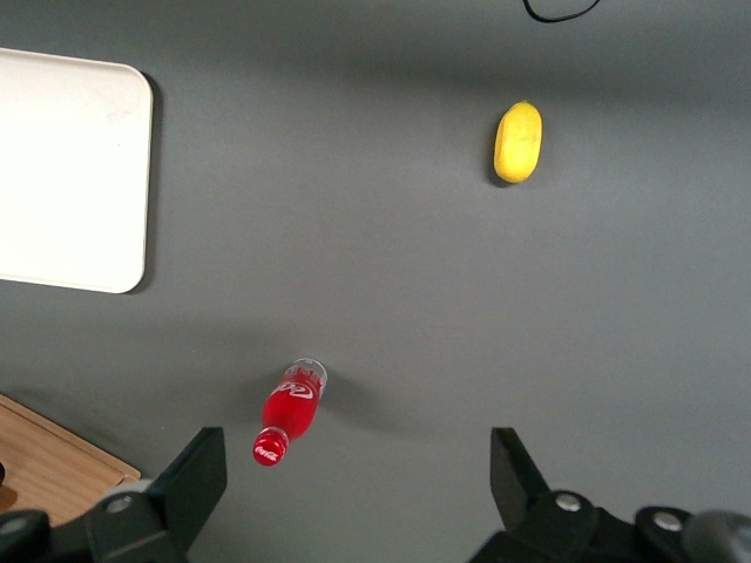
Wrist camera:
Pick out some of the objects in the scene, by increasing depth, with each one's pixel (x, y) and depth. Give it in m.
1. red soda bottle: [289, 411]; 0.447 m
2. white tray: [75, 133]; 0.541 m

